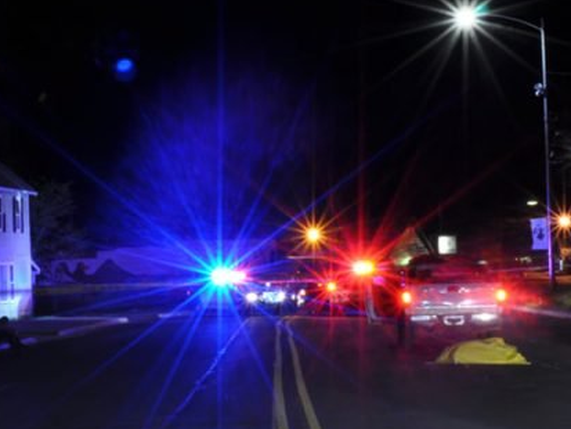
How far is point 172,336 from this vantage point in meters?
31.2

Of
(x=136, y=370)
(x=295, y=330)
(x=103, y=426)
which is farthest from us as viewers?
(x=295, y=330)

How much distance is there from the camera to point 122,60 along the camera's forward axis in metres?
24.3

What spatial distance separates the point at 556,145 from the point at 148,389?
50366mm

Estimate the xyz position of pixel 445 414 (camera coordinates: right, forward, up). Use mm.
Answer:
(1729, 13871, -2171)

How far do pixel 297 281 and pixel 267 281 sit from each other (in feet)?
11.9

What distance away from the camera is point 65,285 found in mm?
62602

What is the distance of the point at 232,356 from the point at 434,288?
15.3 ft

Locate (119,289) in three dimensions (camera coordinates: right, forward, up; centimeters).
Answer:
(-937, 6979, -427)

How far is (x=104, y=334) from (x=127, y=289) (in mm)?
36876

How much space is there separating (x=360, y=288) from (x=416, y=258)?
927 cm

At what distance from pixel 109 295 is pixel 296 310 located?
63.8 ft

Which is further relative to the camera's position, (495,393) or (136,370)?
(136,370)

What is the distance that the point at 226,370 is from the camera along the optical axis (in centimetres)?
2008

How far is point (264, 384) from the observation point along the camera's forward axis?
17.5 m

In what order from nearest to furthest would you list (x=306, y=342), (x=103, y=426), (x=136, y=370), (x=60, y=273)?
(x=103, y=426) → (x=136, y=370) → (x=306, y=342) → (x=60, y=273)

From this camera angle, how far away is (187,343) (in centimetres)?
2787

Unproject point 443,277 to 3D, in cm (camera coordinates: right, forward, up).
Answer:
(318, 2576, -127)

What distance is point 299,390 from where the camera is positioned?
16.4m

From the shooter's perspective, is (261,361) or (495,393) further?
(261,361)

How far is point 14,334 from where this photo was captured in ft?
92.8

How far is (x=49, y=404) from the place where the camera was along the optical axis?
51.1ft

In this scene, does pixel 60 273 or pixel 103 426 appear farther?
pixel 60 273
